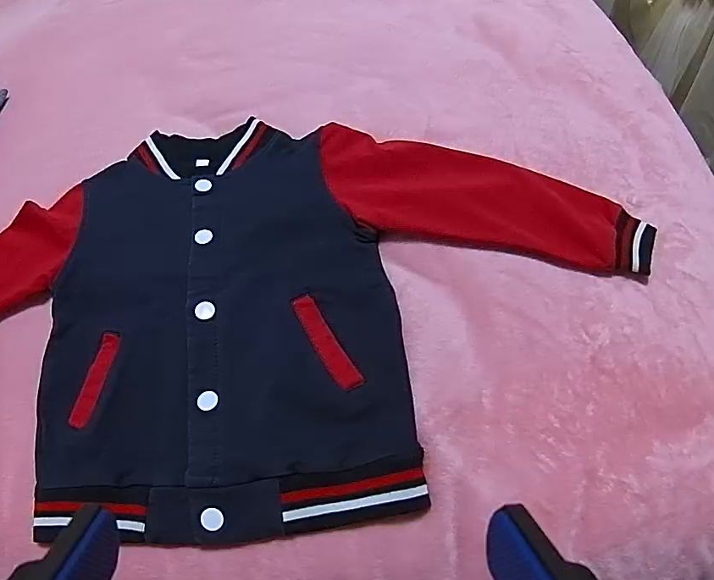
**I'm trying to figure out how much farther back point (21, 194) is than point (420, 374). Any idea?**
131 millimeters

**Depth check: is point (676, 80) in front of point (522, 457) from the camera's point of view?**
No

**Which is closer to the camera if you compare point (503, 332) and point (451, 527)?**
Point (451, 527)

